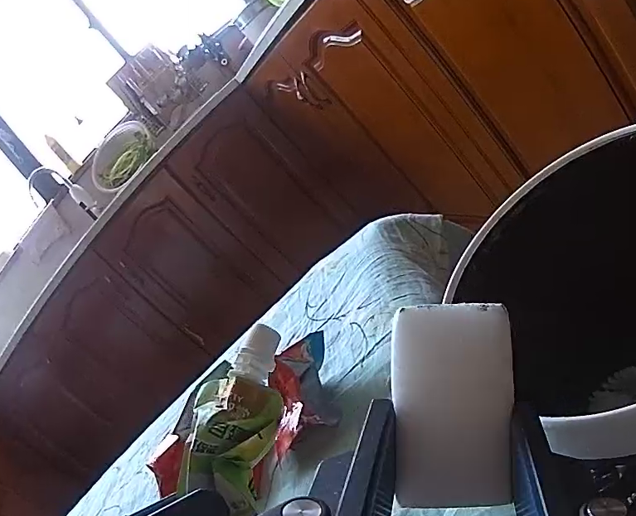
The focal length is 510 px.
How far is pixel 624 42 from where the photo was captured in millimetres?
448

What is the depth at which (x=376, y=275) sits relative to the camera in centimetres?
42.8

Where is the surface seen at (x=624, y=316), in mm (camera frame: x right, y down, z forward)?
(204, 39, 296)

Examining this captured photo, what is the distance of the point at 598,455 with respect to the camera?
16.0cm

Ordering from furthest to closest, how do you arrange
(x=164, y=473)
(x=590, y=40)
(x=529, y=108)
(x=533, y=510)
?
(x=529, y=108) → (x=590, y=40) → (x=164, y=473) → (x=533, y=510)

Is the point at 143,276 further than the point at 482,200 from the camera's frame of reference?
Yes

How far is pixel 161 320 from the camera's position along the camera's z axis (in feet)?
5.305

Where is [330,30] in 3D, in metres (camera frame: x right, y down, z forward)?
(0.005, -0.443, 0.932)

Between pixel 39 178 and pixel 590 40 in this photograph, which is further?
pixel 39 178

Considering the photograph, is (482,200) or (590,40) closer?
(590,40)

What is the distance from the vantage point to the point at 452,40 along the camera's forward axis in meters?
0.688

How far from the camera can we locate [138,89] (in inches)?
71.84

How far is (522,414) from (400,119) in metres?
0.973

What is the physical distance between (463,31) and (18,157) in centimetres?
209.7

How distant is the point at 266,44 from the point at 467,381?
1214 millimetres

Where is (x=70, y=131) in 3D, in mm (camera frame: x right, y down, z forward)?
(-1103, -540, 1988)

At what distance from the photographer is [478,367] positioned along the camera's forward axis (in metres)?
0.109

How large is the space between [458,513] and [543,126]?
0.637 meters

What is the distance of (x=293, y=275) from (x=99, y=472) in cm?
99.6

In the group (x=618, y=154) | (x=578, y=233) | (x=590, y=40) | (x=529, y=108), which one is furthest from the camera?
(x=529, y=108)

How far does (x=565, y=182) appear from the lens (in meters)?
0.286

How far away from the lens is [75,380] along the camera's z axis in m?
1.543

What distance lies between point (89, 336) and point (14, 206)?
3.050 ft
